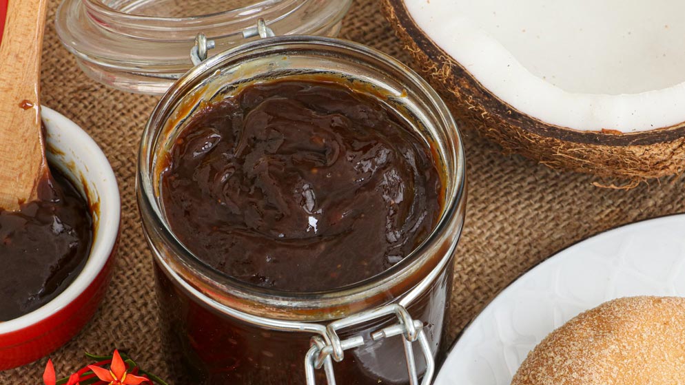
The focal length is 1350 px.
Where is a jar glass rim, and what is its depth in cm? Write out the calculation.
Pixel: (280, 49)
Endpoints: (139, 160), (464, 165)
Size in the image = sqrt((464 - 139)**2 + (165 - 160)**2) = 325 px
Physical size ~ 9.5 cm
Depth = focal length * physical size / size in the image = 1350 * 9.5 / 325 = 39.5 cm
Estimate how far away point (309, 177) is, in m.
0.393
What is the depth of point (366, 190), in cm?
39.2
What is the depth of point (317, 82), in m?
0.436
